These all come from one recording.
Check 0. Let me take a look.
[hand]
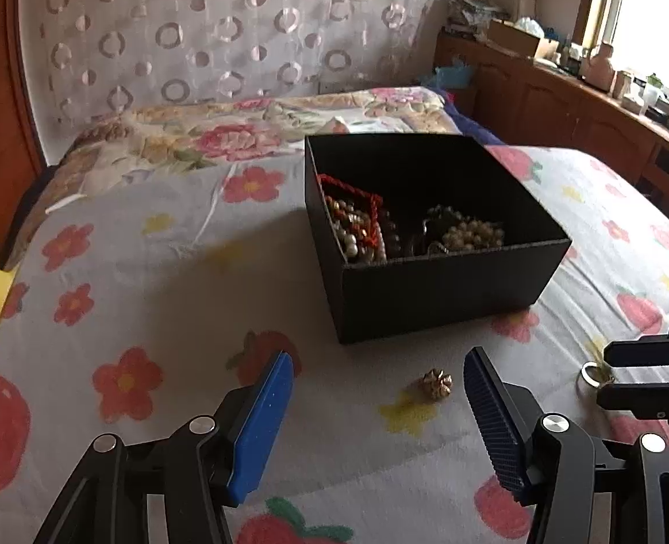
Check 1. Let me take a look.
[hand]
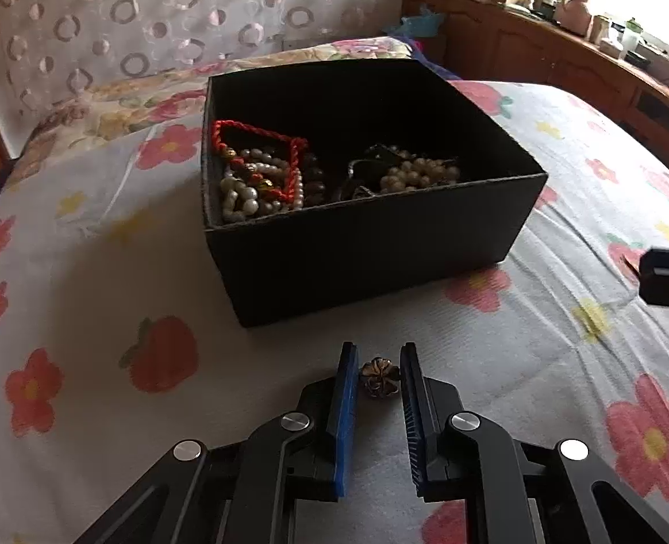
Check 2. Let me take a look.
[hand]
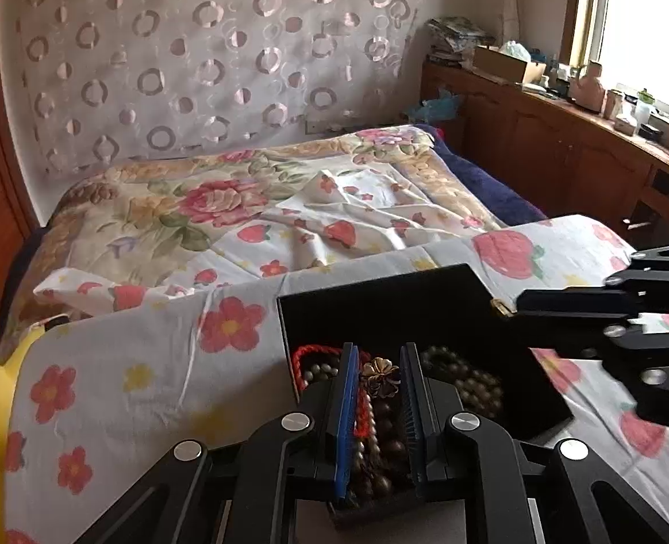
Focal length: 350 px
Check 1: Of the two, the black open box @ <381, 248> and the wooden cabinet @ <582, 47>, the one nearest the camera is the black open box.
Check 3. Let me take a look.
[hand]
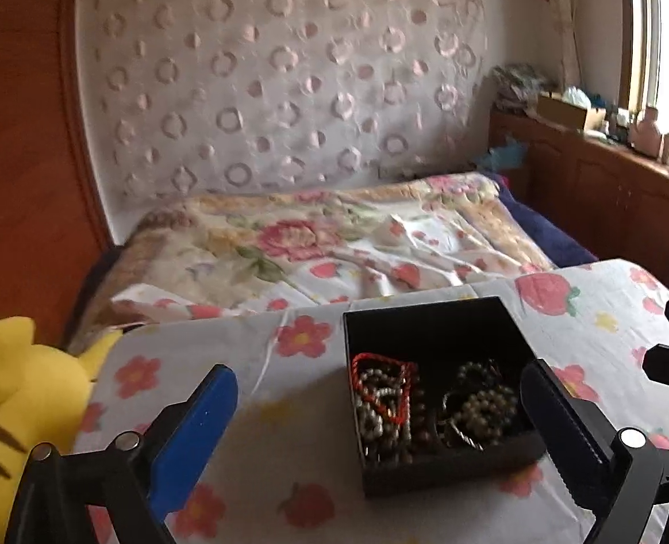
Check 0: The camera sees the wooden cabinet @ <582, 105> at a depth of 1080 mm.
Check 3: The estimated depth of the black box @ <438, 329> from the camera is 270 mm.
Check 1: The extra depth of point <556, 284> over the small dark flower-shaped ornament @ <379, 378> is 32 mm.
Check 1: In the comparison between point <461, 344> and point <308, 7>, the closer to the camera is point <461, 344>.
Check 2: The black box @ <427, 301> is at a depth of 227 mm.
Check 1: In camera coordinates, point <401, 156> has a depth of 179 mm.
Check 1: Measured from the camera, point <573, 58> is 946 mm away.
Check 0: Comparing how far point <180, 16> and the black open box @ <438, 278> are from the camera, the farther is point <180, 16>.
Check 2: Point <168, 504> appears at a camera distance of 53 mm.
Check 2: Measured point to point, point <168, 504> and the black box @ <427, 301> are 200 mm apart.
